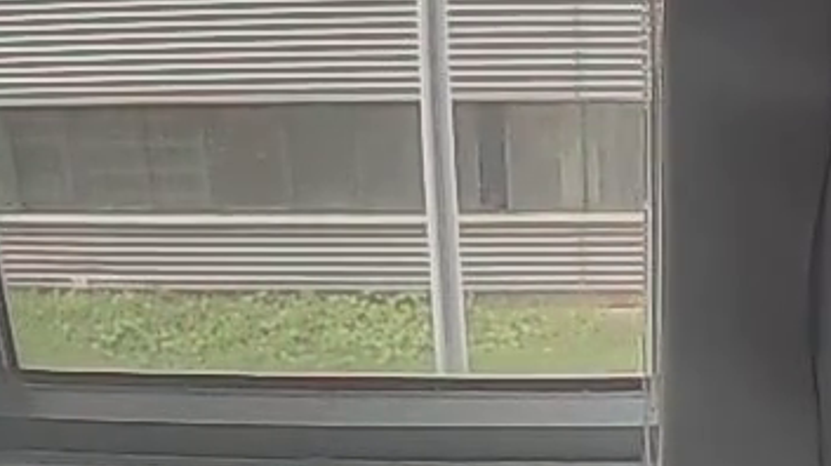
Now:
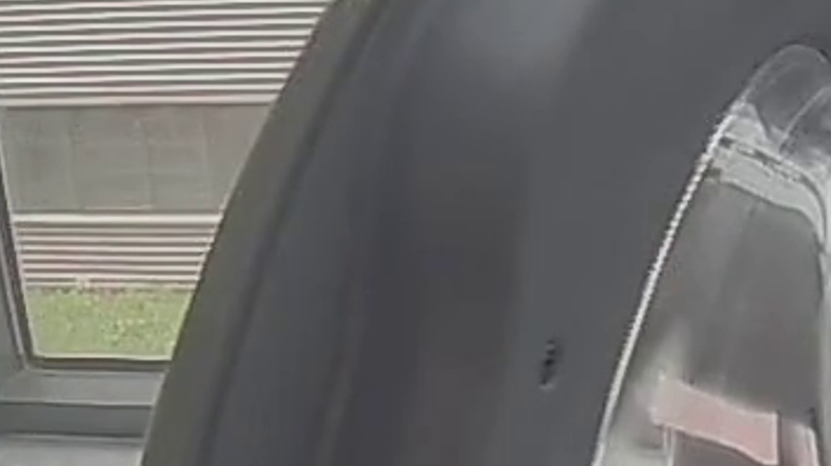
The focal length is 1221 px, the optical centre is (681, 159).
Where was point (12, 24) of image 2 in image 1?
[1, 25]
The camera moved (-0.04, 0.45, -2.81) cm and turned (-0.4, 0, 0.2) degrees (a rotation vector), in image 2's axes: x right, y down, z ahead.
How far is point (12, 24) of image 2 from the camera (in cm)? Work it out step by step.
Match in image 1: (1, 25)
Lens distortion: too large to triangulate
Depth by eye ≈ 116.2 cm
